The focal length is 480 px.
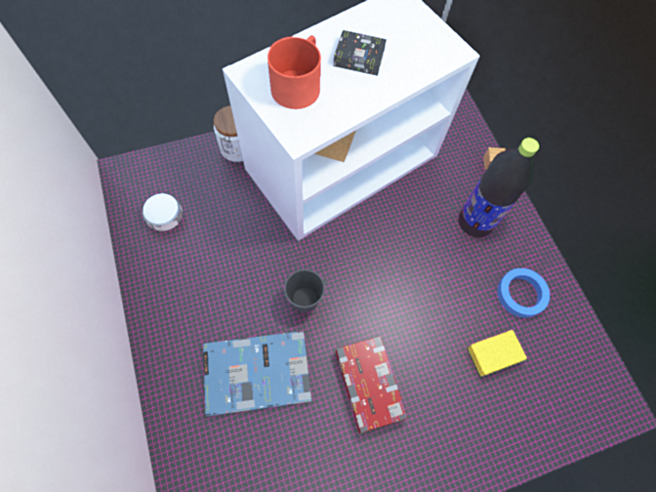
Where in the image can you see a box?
(359, 53)

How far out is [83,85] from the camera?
239.0 cm

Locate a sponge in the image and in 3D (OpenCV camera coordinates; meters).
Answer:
[496, 353], at (0.352, 0.225, 0.987)

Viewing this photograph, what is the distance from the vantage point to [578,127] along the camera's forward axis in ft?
7.860

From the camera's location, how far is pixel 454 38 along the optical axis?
3.057 feet

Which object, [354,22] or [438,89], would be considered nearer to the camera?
[354,22]

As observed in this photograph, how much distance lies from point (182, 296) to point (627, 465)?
1.760 meters

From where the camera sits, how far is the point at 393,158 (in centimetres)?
119.6

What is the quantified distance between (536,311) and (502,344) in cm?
11.8

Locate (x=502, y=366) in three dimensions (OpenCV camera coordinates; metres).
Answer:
(0.360, 0.249, 0.977)

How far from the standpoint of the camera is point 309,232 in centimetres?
111.9

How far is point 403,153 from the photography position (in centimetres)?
120.3

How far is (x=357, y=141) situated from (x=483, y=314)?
1.557 ft

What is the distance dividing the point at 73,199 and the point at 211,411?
49.3 centimetres

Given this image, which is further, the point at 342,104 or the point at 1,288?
the point at 342,104

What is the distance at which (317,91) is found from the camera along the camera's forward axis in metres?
0.840

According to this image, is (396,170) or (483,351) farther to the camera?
(396,170)

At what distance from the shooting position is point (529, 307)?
1.068 m

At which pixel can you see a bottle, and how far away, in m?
(499, 188), 0.942 m

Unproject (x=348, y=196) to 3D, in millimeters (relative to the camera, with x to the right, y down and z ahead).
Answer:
(51, -119, 1147)
